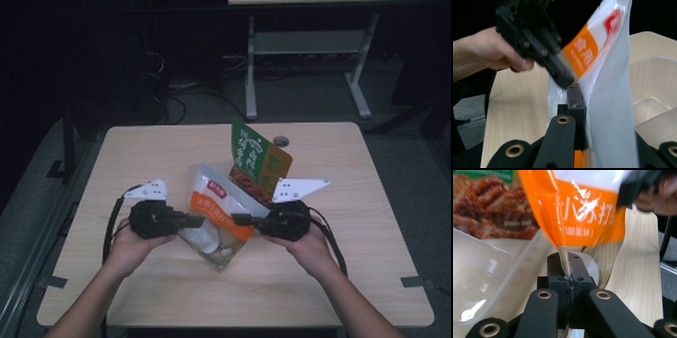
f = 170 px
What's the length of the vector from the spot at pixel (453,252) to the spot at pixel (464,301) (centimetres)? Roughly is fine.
Approximately 7 centimetres.
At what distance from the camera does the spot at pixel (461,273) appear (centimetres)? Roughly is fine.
Approximately 22 centimetres.
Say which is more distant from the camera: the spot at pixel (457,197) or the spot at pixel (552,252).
The spot at pixel (552,252).
